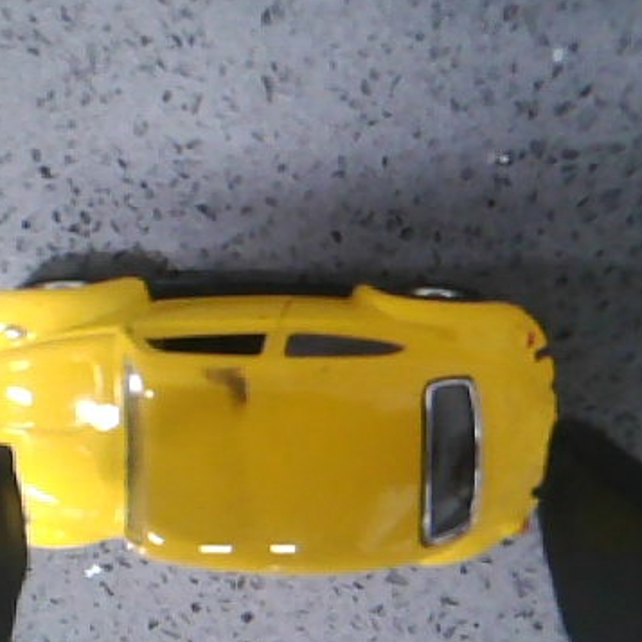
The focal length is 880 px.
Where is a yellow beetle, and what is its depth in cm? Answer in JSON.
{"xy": [365, 427], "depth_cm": 13.3}
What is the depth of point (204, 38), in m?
0.17
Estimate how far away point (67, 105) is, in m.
0.17
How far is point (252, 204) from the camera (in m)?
0.17
